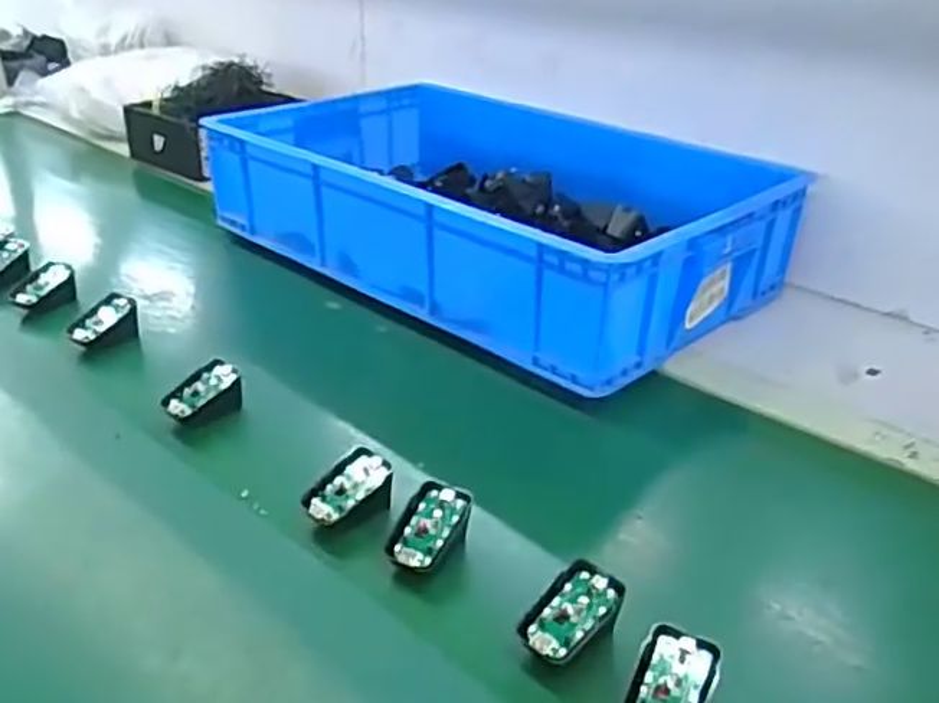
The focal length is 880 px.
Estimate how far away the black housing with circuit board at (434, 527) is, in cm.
63.2
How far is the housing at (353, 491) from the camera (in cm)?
66.8
